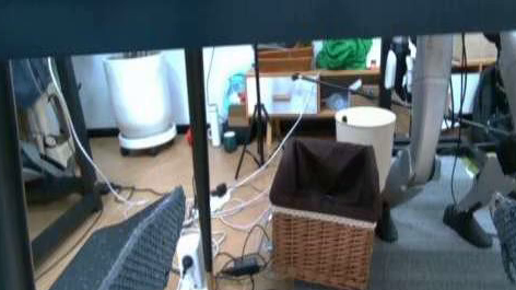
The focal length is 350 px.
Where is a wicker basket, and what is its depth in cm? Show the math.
Pixel: (323, 250)
Opposite edges: (274, 242), (370, 258)
Apparent size = √((370 - 274)² + (258 - 242)²) = 97 px
Physical size ≈ 28.4 cm
Depth = focal length × physical size / apparent size = 350 × 28.4 / 97 = 102.5 cm
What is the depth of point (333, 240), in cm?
102.7
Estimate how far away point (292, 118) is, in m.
2.383
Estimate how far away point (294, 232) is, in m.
1.031
